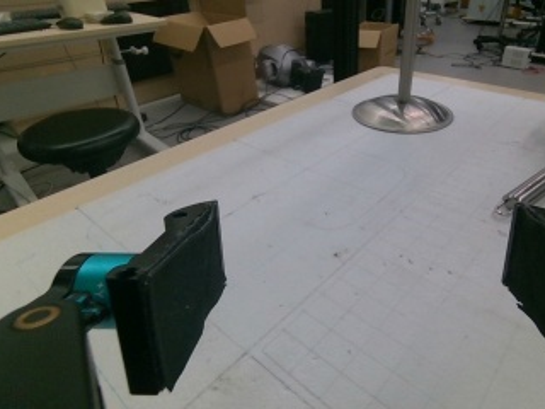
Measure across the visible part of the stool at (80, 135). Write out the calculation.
Actual size ≈ 28.1 cm
Endpoints: (32, 124), (125, 147)
Size in pixels = √((125 − 32)² + (147 − 124)²) = 96 px
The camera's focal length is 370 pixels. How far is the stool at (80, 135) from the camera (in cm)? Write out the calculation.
Depth = focal length × actual size / size in pixels = 370 × 28.1 / 96 = 108.3 cm
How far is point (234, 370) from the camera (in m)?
0.22
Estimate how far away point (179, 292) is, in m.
0.07
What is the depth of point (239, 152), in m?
0.46
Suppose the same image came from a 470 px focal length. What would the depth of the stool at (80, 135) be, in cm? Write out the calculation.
Depth = focal length × actual size / size in pixels = 470 × 28.1 / 96 = 137.6 cm
